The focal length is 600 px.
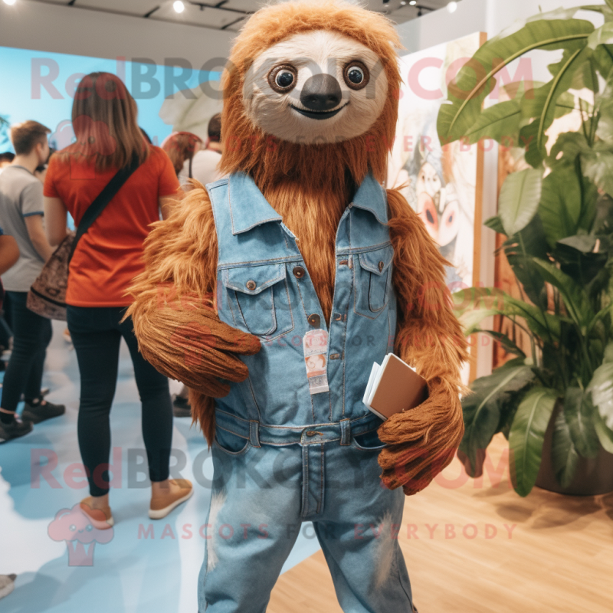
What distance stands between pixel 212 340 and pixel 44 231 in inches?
71.5

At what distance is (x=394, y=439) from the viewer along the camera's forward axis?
3.07ft

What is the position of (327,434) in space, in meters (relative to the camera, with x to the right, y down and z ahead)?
(0.04, 0.21, 1.00)

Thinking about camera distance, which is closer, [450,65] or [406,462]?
[406,462]

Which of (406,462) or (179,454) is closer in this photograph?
(406,462)

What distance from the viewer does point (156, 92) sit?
10.1ft

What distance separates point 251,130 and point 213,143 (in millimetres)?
1855

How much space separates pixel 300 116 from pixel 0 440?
235cm

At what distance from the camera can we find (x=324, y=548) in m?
1.11

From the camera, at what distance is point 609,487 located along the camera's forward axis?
2.28 m

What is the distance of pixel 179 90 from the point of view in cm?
321

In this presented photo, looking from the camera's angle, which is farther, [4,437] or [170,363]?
[4,437]

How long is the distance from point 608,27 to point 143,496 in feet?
6.97

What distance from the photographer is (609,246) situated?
6.68ft

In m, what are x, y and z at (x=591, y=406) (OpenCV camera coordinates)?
(0.97, 0.34, 2.02)

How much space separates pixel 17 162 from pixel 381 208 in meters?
1.93

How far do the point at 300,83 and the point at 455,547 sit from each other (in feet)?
5.19

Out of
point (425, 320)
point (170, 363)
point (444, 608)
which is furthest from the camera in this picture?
point (444, 608)

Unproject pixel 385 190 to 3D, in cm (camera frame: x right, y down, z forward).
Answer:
(15, -22, 113)

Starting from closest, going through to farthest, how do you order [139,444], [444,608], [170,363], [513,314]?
[170,363]
[444,608]
[513,314]
[139,444]

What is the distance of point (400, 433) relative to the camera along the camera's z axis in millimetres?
935

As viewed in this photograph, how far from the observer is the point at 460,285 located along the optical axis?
2.78m

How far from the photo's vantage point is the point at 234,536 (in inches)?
40.1
